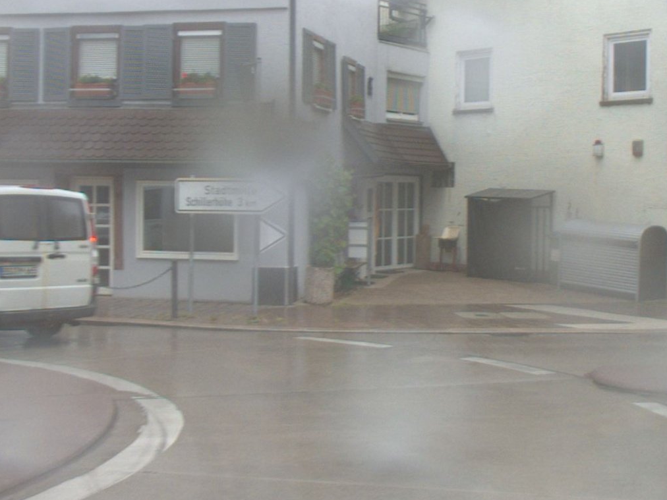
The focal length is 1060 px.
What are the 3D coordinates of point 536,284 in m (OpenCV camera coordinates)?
(4.12, 0.67, 21.46)

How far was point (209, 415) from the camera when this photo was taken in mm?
7979

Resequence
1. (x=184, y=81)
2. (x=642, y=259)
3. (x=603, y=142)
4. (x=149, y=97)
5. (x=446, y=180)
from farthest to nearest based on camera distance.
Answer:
1. (x=446, y=180)
2. (x=603, y=142)
3. (x=642, y=259)
4. (x=184, y=81)
5. (x=149, y=97)

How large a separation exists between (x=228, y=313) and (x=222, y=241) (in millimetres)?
2122

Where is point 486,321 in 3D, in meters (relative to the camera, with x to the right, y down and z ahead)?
(2.27, 1.02, 15.80)

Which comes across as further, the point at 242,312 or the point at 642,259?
the point at 642,259

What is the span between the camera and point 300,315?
16.1 m

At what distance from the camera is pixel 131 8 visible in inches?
714

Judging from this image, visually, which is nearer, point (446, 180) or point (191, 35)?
point (191, 35)

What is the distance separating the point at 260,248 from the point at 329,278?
2131mm

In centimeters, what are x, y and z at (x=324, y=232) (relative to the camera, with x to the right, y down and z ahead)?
(-16, -29, 1896)

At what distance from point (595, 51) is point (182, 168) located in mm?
9034

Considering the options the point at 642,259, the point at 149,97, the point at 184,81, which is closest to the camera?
the point at 149,97

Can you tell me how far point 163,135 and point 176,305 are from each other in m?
2.43

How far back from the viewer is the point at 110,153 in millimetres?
15993

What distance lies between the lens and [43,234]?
14134 mm

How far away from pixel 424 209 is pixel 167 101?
8.95 meters

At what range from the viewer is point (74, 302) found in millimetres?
12823

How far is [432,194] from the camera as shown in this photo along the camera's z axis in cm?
2541

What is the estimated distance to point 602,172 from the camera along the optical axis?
21518 millimetres

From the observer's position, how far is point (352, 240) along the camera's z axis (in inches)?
832

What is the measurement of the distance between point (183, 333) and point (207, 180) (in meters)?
3.12

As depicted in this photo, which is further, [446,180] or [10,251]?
[446,180]
